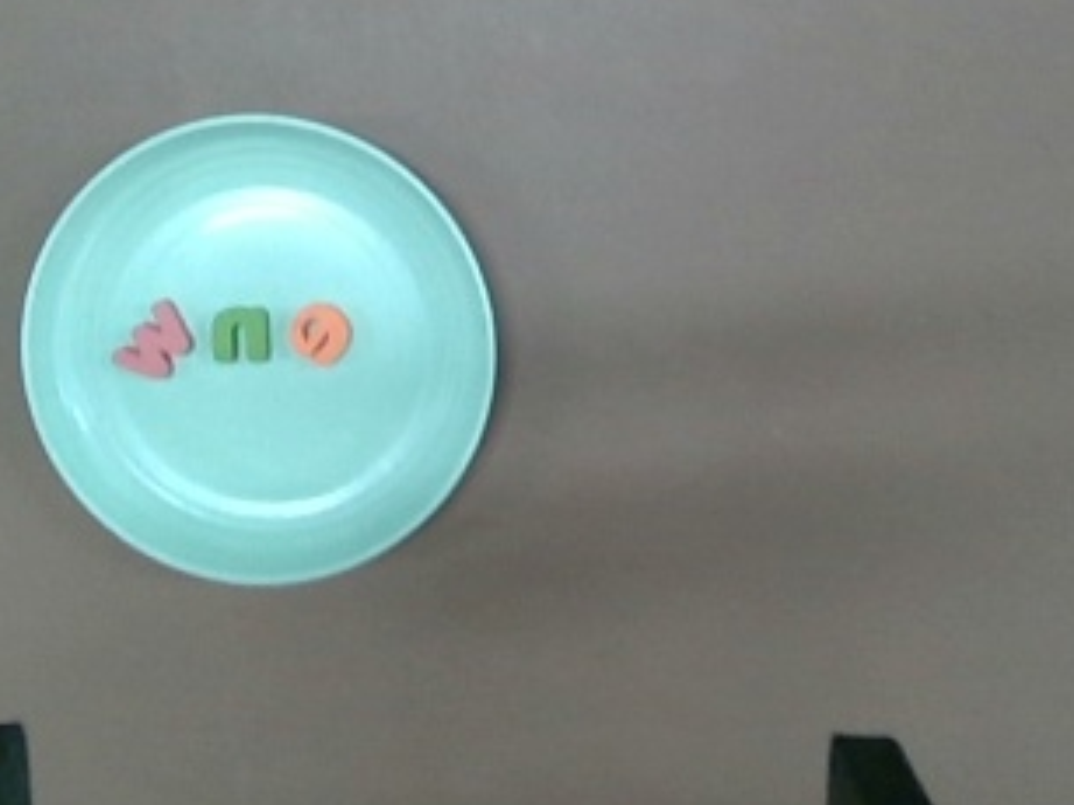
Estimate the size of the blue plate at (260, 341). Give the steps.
Physical size ≈ 19.8 cm
Opposite edges: (22, 350), (495, 350)
Apparent size = 495 − 22 = 473 px
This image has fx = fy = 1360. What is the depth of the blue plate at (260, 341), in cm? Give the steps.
Distance = focal length × physical size / apparent size = 1360 × 19.8 / 473 = 56.9 cm
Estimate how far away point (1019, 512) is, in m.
0.59
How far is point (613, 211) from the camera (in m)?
0.58
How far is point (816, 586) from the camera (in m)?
0.60
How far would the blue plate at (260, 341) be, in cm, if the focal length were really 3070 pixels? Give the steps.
Distance = focal length × physical size / apparent size = 3070 × 19.8 / 473 = 128.5 cm
